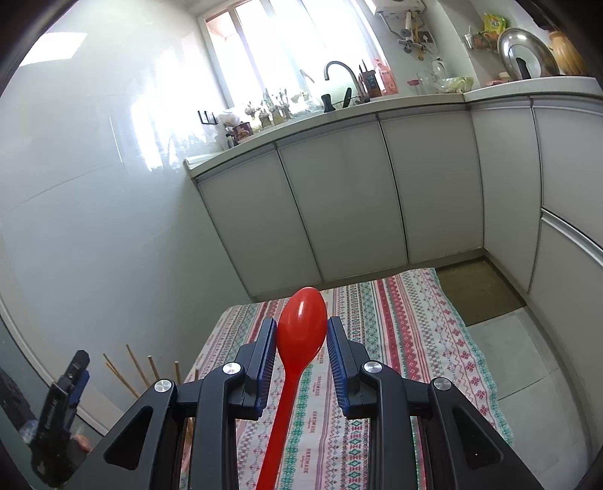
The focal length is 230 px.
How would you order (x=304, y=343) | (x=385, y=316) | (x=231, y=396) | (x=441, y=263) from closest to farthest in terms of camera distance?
(x=231, y=396) → (x=304, y=343) → (x=385, y=316) → (x=441, y=263)

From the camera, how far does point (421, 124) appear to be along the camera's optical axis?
0.68 m

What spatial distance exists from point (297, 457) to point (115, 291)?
1.991 ft

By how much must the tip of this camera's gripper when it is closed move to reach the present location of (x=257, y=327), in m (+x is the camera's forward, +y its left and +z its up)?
(0.438, 0.116, -0.123)

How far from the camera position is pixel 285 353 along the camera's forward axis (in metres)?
0.11

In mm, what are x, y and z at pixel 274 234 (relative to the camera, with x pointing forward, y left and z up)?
(1008, 126, 131)

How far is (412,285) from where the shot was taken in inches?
20.07

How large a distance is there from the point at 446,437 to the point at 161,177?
973mm

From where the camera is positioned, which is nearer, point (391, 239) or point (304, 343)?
point (304, 343)

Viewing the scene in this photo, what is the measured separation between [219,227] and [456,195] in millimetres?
1070

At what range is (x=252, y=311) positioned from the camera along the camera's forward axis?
2.087 feet

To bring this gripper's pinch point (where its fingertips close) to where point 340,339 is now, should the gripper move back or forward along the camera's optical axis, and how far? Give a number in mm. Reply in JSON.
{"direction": "back", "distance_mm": 31}

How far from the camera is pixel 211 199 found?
37.91 inches

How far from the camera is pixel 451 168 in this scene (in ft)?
2.42

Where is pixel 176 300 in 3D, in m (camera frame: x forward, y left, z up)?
(0.727, 0.445, -0.127)

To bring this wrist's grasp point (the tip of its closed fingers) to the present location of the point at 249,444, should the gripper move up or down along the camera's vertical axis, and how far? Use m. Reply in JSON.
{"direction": "down", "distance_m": 0.257}

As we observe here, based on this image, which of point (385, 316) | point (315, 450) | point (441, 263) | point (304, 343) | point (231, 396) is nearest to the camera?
point (231, 396)

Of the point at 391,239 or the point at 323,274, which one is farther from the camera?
the point at 323,274

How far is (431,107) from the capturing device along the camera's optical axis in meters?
0.64

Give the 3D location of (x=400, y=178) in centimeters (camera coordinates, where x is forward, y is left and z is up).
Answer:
(80.4, -38.1, 33.7)

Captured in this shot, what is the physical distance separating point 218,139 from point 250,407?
1431 millimetres

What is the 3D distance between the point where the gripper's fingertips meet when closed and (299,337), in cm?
1.9

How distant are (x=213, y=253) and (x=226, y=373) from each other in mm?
991

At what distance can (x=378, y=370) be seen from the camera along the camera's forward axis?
7.6cm

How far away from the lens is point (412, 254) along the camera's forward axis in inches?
37.79

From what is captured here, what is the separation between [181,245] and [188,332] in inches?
12.88

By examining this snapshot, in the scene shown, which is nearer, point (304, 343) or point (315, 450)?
point (304, 343)
